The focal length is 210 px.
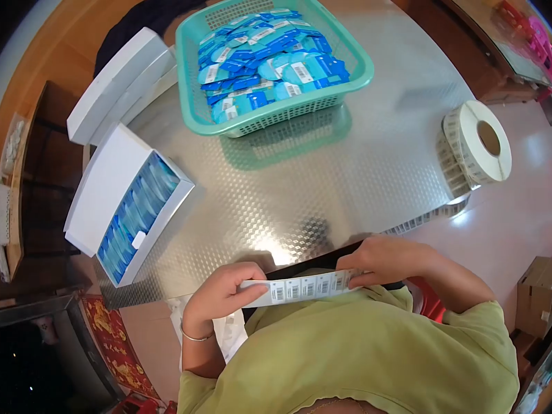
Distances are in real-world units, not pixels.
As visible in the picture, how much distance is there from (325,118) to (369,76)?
138 mm

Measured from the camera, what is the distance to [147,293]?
0.367 metres

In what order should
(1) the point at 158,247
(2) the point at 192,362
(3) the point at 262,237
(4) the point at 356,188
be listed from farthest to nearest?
(3) the point at 262,237
(4) the point at 356,188
(1) the point at 158,247
(2) the point at 192,362

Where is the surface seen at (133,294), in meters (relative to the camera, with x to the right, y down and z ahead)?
(-0.324, 0.194, 0.371)

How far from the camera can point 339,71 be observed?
29.6cm

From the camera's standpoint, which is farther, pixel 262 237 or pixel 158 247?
pixel 262 237

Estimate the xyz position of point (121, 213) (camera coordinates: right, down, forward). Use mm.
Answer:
(-304, 9, 338)

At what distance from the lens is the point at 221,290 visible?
0.832 ft

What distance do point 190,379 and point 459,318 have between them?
0.389 m

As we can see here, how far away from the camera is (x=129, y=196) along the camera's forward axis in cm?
33.8

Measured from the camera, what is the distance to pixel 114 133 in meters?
0.301

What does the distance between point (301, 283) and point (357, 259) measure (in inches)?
3.37

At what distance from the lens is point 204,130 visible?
27.0 centimetres

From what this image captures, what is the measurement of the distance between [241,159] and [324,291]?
300 millimetres

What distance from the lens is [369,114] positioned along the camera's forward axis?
160.0 centimetres

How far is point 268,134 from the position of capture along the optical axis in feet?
1.248

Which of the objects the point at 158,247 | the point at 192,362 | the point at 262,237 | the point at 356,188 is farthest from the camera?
the point at 262,237

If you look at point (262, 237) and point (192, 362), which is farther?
point (262, 237)

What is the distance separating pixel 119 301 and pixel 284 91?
0.574 m

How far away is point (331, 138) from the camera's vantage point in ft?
1.404

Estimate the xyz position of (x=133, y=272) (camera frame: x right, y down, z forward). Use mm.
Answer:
(-299, 132, 354)

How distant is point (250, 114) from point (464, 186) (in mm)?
429

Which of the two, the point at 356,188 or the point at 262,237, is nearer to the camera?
the point at 356,188
